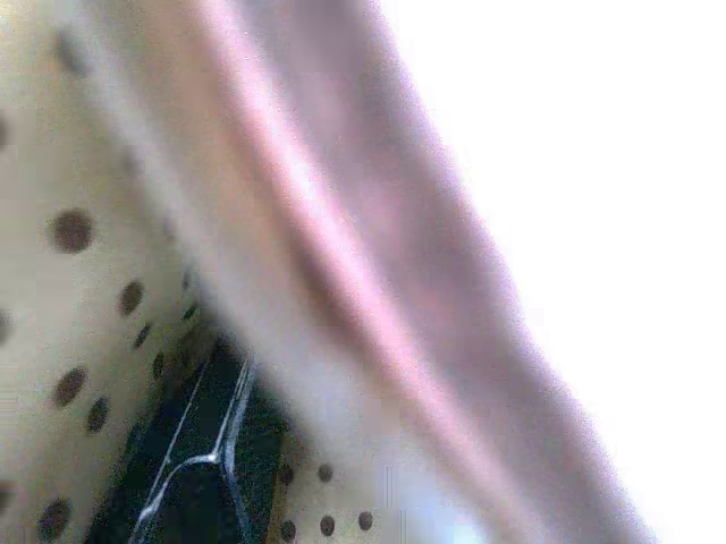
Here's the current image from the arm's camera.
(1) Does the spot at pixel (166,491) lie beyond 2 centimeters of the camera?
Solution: Yes.
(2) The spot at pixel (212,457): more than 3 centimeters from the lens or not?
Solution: Yes.
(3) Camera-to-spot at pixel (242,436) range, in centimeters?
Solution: Somewhere near 6.0 centimeters.
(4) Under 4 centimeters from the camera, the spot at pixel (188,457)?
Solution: No.
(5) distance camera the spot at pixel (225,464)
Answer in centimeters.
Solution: I'd estimate 5.6 centimeters.
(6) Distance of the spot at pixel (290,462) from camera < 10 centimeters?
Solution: Yes.
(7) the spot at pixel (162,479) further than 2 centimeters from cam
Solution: Yes.
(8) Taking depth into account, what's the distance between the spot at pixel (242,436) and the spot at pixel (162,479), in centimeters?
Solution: About 1.0 centimeters.
